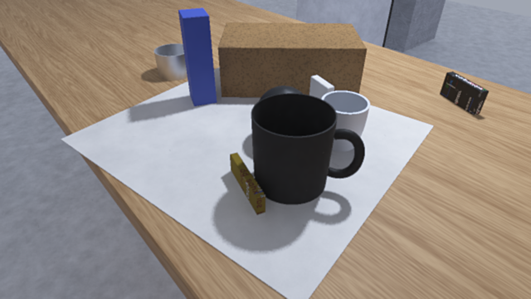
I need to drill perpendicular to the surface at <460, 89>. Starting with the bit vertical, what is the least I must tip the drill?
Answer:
90 deg
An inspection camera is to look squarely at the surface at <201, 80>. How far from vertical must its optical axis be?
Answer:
90 deg
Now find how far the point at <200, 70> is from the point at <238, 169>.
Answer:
18.5 cm
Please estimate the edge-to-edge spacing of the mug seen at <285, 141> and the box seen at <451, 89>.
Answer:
24.9 cm
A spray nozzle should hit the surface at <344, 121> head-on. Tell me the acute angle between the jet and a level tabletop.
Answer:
1 deg
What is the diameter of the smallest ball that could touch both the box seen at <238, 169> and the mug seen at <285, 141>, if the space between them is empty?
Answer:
0.5 cm
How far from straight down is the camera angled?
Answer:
54 deg
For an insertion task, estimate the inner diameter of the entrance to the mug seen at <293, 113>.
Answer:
7.8 cm
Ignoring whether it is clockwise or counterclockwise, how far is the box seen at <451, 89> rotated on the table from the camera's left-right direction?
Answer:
71 deg
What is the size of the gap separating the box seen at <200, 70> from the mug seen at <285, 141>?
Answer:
15.4 cm
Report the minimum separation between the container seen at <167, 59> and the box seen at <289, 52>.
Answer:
5.9 cm
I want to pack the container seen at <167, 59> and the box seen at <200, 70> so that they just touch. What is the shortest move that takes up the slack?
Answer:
6.0 cm
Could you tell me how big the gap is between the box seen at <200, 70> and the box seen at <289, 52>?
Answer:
1.1 cm
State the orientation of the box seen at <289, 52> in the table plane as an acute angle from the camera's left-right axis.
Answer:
1 deg
